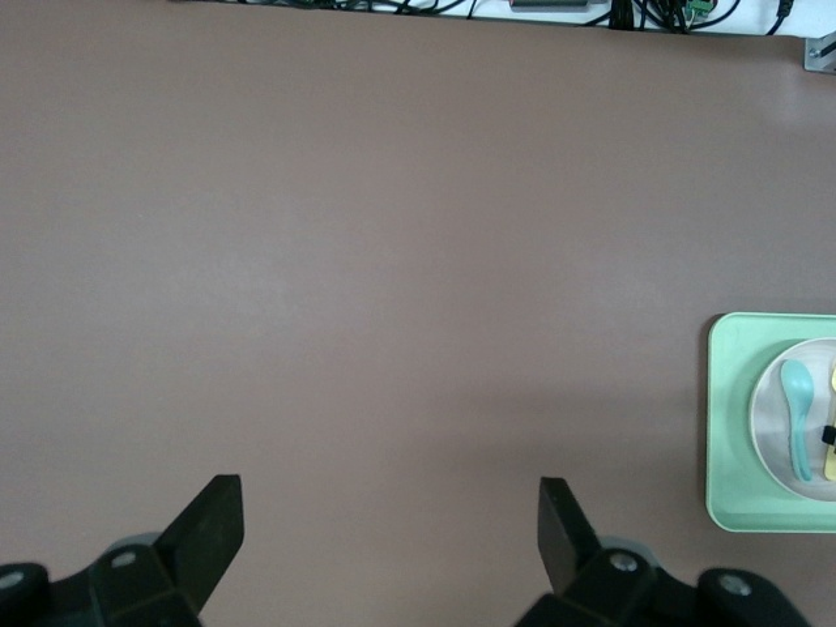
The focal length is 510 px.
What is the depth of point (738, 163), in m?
0.634
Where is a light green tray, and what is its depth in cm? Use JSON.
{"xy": [745, 499], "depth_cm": 61.4}
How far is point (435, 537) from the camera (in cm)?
59.4
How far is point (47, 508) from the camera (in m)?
0.572
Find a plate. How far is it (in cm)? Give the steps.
Location: (817, 353)
Endpoints: (792, 346), (792, 491)
Apparent size = 491 - 346 = 145 px
True size ≈ 17.6 cm
Distance = focal length * true size / apparent size = 510 * 17.6 / 145 = 61.9 cm
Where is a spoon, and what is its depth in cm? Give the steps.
Location: (797, 379)
Endpoints: (794, 361), (809, 479)
Apparent size = sqrt((809 - 794)^2 + (479 - 361)^2) = 119 px
True size ≈ 14.4 cm
Distance = focal length * true size / apparent size = 510 * 14.4 / 119 = 61.7 cm
